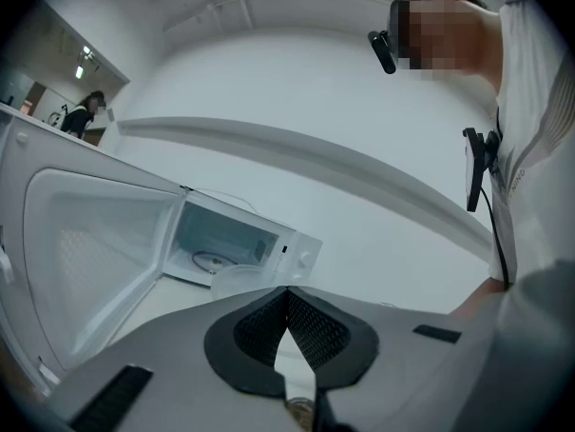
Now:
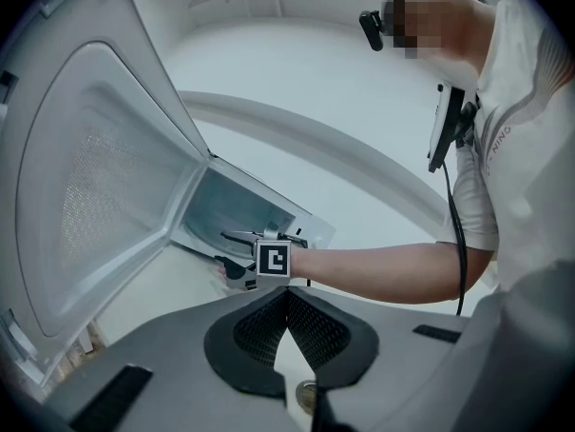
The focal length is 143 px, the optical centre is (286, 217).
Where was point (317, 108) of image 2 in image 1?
[294, 118]
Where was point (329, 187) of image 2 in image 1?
[316, 196]
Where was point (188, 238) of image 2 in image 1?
[178, 269]
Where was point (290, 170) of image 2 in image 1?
[276, 184]
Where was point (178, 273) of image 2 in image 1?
[171, 303]
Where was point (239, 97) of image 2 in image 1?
[217, 118]
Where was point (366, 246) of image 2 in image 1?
[361, 250]
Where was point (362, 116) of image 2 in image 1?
[340, 119]
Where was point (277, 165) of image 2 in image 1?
[262, 180]
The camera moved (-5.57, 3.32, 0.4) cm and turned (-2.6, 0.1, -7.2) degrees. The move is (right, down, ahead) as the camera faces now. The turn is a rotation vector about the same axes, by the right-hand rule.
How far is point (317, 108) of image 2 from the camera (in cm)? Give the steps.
Match in image 1: (294, 118)
Lens distortion: too large to triangulate
Depth ≈ 63.9 cm
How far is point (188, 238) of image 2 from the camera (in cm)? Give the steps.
Match in image 1: (178, 269)
Lens distortion: too large to triangulate
Depth ≈ 32.2 cm
